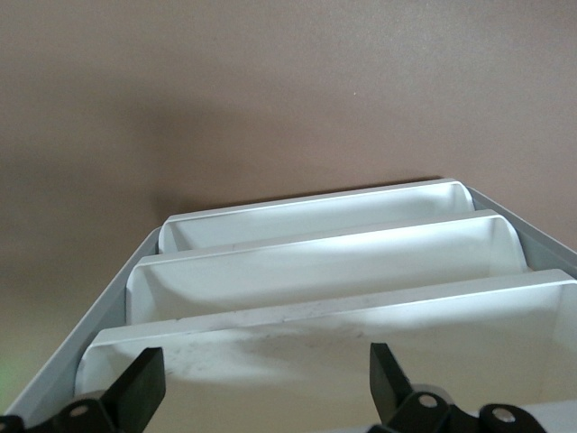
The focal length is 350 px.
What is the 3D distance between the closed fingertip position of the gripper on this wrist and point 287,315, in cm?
2.2

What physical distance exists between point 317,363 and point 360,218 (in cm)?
14.7

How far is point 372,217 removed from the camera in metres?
0.30

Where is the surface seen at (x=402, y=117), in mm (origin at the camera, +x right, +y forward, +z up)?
(91, 286, 84)

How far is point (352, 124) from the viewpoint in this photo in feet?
0.94

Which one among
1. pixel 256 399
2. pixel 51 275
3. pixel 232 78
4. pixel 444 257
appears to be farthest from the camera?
pixel 51 275

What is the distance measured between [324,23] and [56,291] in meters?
0.34

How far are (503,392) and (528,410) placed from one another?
69 millimetres

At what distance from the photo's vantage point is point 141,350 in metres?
0.18

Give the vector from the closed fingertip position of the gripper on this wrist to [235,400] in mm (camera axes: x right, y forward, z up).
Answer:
(-21, 31, -39)

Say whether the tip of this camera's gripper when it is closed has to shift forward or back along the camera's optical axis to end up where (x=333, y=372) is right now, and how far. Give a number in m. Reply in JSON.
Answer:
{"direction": "forward", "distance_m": 0.025}

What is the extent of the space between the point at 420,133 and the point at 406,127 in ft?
0.04

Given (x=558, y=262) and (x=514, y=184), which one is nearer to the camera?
(x=558, y=262)

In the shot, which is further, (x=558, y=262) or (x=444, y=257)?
(x=444, y=257)

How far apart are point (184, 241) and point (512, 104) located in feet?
0.97

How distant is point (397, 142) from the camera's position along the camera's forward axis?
0.29 metres

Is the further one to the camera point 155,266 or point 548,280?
point 155,266

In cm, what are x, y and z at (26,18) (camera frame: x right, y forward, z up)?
(-18.7, 24.5, 14.2)

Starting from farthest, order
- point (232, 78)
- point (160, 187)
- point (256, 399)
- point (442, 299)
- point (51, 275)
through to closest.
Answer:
point (51, 275), point (160, 187), point (232, 78), point (256, 399), point (442, 299)

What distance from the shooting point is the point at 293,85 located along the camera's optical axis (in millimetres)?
272

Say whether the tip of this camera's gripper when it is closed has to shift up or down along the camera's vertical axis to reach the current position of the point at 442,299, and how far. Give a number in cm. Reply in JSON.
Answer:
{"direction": "up", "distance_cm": 2.3}

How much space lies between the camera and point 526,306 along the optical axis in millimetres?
177

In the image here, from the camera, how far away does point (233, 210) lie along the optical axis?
0.30 meters

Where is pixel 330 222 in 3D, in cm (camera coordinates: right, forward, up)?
(3.4, 30.3, -0.2)

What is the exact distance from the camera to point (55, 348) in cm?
37.2

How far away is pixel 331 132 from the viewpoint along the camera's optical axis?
28.8 cm
